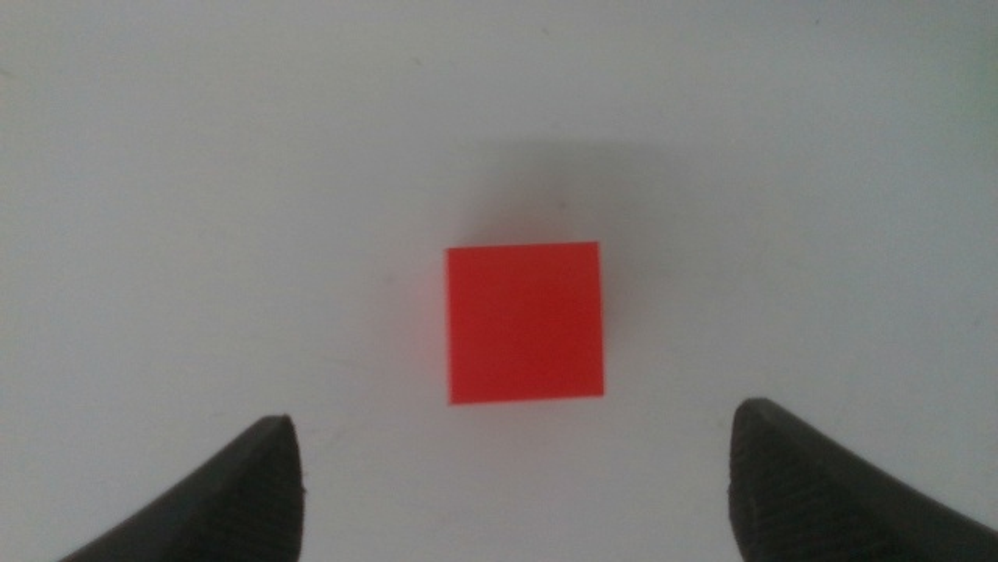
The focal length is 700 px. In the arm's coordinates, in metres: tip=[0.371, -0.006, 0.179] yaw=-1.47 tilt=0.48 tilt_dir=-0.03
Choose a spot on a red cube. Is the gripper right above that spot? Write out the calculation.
Red cube: pixel (526, 322)
Going straight down, the gripper lands at: (496, 405)
Error right in the picture: about 0.011 m
Error up in the picture: about 0.026 m
Picture right, in the arm's axes = (cos(yaw), sin(yaw)) = (cos(-1.47), sin(-1.47)) = (0.101, -0.995)
Picture up, in the arm's axes = (-sin(yaw), cos(yaw)) = (0.995, 0.101)
Move = error right * picture right + error up * picture up = 0.011 * (0.101, -0.995) + 0.026 * (0.995, 0.101) = (0.027, -0.008) m
New position = tip + move = (0.371, -0.006) + (0.027, -0.008) = (0.398, -0.014) m
Distance to move = sqrt(0.027^2 + (-0.008)^2) = 0.028 m
Lined up (within 0.02 m)? 0.028 >= 0.02, so no
